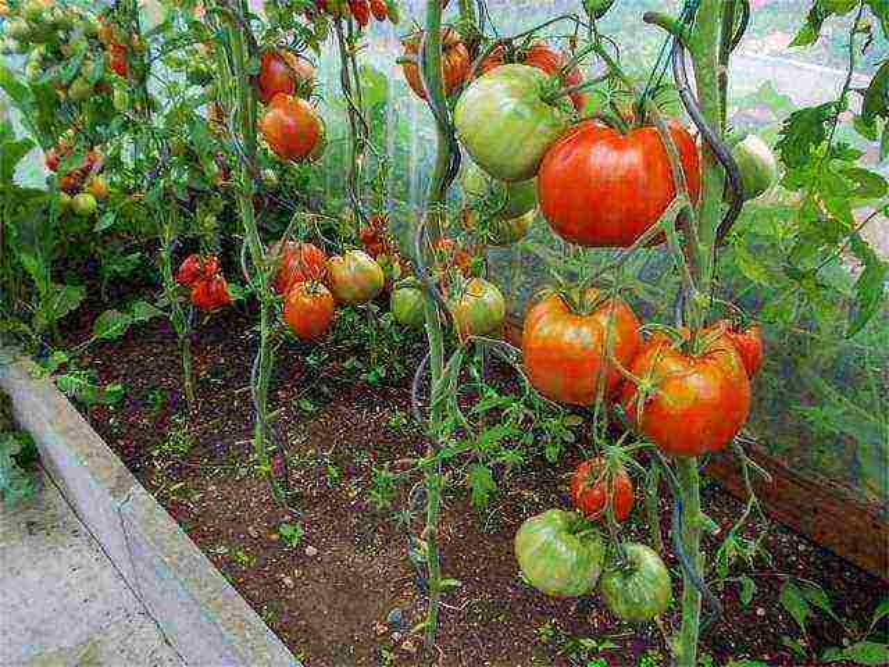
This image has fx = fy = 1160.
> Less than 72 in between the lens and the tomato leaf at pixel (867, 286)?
Yes
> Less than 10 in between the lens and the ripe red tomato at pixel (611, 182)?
No
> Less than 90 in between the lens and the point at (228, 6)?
Yes
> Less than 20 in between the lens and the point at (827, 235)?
No
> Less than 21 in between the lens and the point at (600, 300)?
No
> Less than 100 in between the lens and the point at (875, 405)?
Yes
